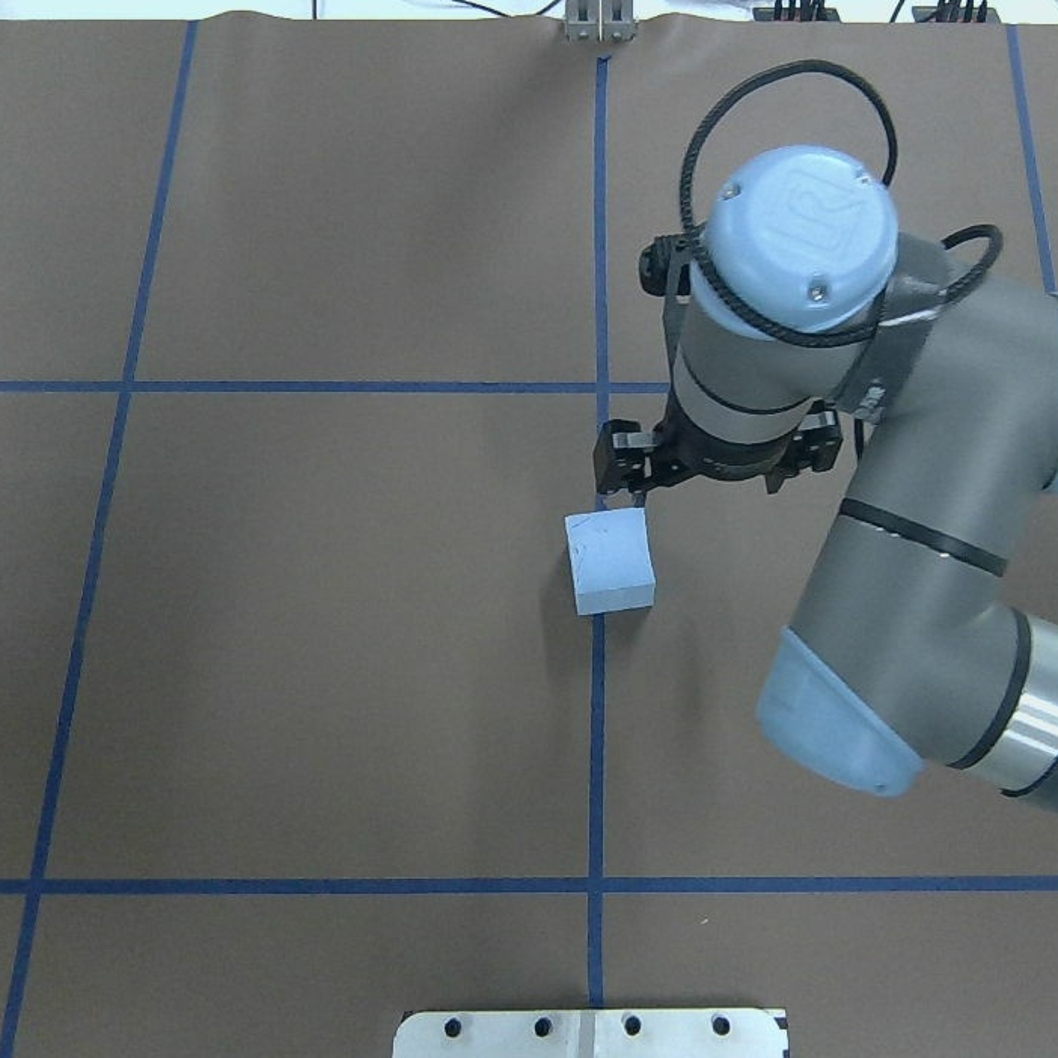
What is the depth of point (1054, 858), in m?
0.768
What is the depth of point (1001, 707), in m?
0.430
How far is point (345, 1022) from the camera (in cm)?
72.5
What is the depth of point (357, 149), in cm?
98.3
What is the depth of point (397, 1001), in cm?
73.0
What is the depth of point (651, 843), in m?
0.767
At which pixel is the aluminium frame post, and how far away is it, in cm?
(599, 8), 98.9 cm
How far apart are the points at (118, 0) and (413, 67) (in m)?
0.424
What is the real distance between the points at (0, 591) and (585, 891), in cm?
51.2
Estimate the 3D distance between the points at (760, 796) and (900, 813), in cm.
10.4
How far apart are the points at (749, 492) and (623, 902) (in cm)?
33.2
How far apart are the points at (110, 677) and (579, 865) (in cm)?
38.5
